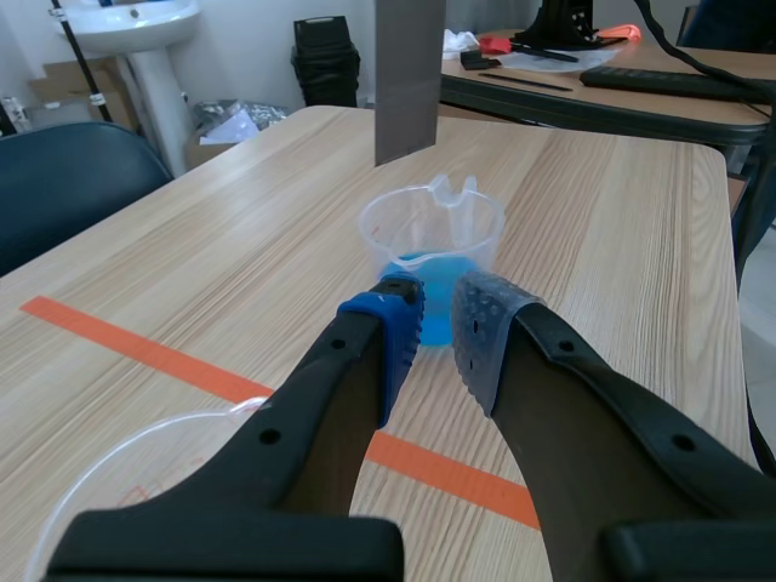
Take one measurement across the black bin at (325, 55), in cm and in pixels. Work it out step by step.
Actual size ≈ 32.8 cm
Edge pixels: (291, 60), (359, 62)
Size in the image = √((359 - 291)² + (62 - 60)²) = 68 px
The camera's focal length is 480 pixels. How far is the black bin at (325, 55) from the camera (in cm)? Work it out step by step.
Depth = focal length × actual size / size in the image = 480 × 32.8 / 68 = 231.5 cm
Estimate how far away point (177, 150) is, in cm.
230.0
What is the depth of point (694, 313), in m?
0.348
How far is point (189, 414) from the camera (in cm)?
30.3
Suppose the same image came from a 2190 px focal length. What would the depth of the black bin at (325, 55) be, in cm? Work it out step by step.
Depth = focal length × actual size / size in the image = 2190 × 32.8 / 68 = 1056.4 cm
